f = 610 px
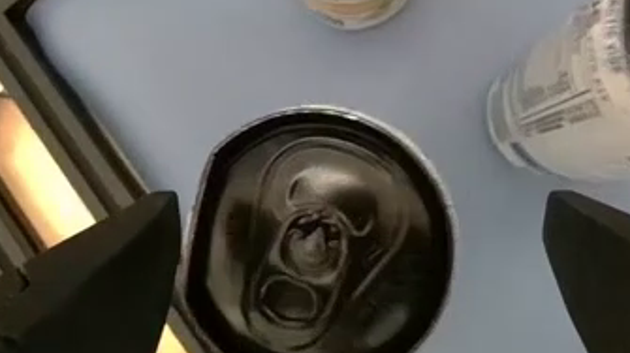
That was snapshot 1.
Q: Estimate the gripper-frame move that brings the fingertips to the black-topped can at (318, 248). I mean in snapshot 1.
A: Left by 0.008 metres, down by 0.005 metres, back by 0.002 metres
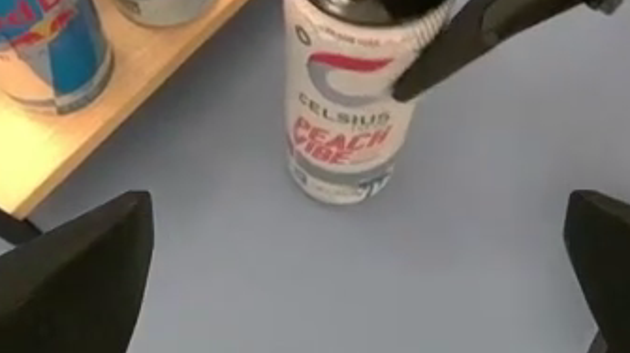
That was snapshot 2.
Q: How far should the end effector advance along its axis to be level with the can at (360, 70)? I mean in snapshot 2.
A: 0.089 metres
